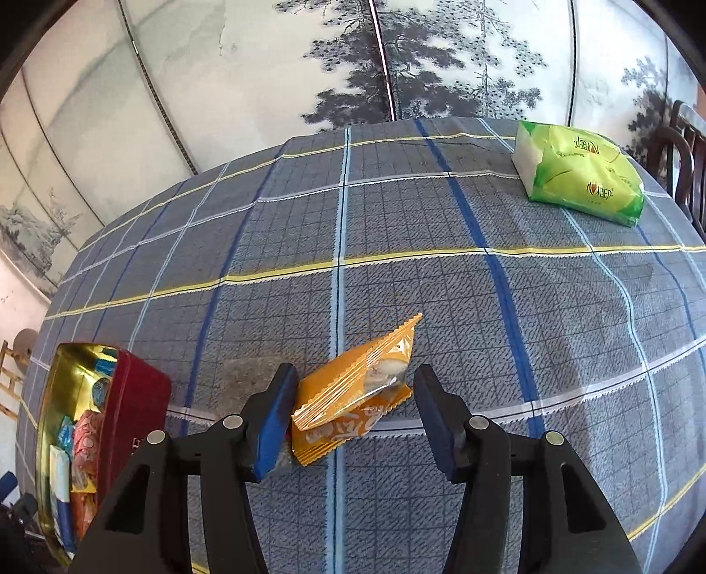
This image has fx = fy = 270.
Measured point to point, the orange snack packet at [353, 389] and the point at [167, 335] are 7.1 inches apart.
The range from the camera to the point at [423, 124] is 12.8 inches.
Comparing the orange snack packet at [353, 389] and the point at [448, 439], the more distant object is the orange snack packet at [353, 389].
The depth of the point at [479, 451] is 2.4 inches.
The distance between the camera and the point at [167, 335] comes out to 7.4 inches.
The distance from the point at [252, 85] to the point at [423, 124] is 14.0 inches.
